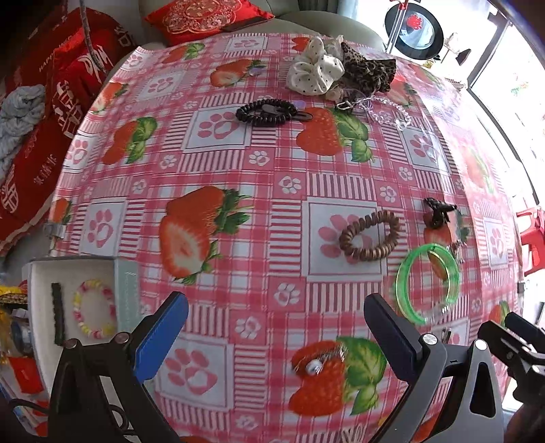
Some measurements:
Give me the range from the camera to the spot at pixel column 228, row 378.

The spot at pixel column 228, row 378 sits about 14.0 centimetres away.

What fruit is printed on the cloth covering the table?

Strawberries

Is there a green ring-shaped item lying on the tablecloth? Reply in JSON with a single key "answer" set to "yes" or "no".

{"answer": "yes"}

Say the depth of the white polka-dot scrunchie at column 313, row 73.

Close to 19.6 centimetres.

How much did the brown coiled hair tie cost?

I can't tell the price of the brown coiled hair tie from a photo.

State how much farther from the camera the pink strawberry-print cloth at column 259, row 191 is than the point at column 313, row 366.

The gap is 4.6 centimetres.

